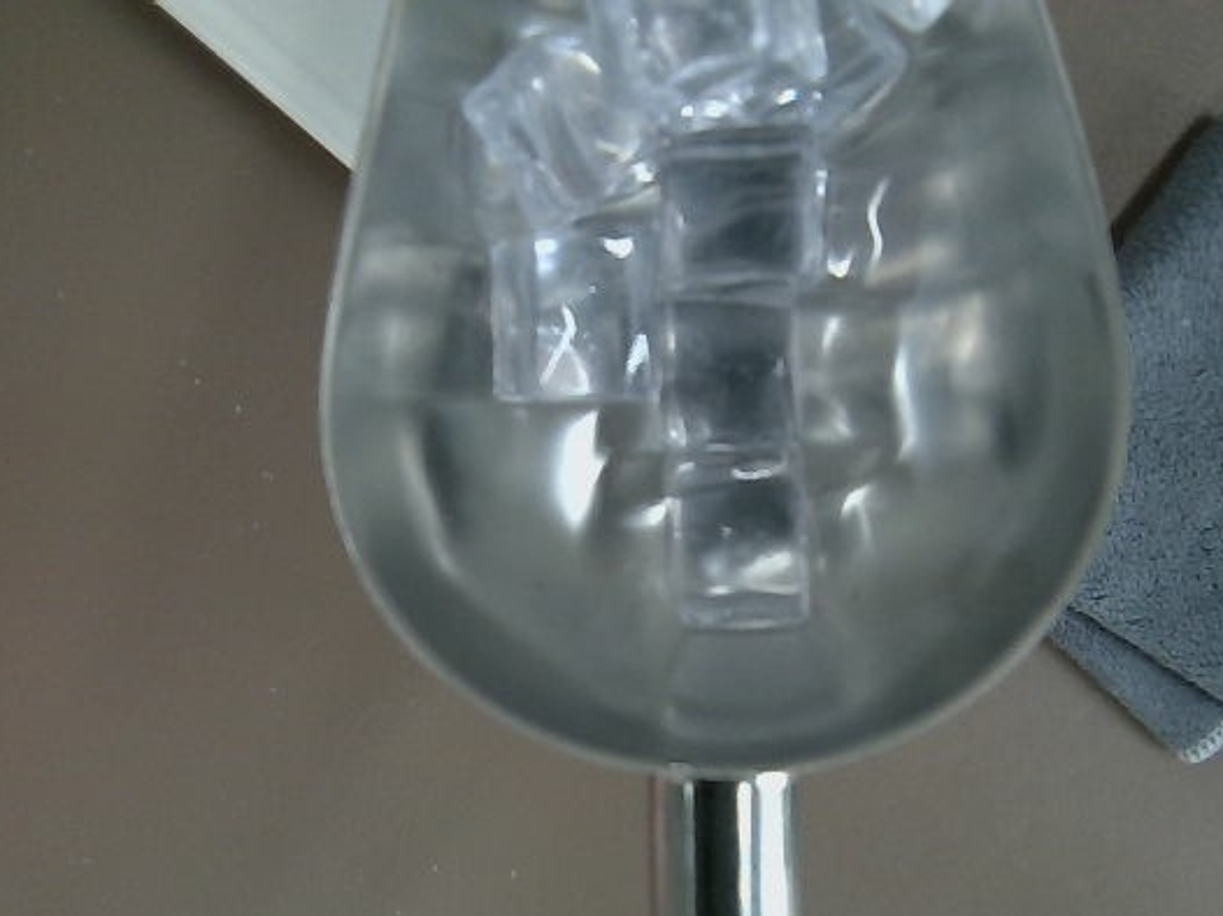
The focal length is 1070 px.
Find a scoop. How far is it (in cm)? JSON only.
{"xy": [956, 347], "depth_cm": 13.2}
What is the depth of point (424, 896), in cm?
31.4
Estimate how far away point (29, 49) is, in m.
0.265
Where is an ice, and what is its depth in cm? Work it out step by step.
Location: (559, 129)
Edges: (500, 167), (615, 92)
Apparent size = √((615 - 500)² + (167 - 92)²) = 137 px
Physical size ≈ 1.4 cm
Distance = focal length × physical size / apparent size = 1070 × 1.4 / 137 = 10.9 cm
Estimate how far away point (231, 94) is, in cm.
26.4
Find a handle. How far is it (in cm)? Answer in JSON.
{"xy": [724, 835], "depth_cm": 7.8}
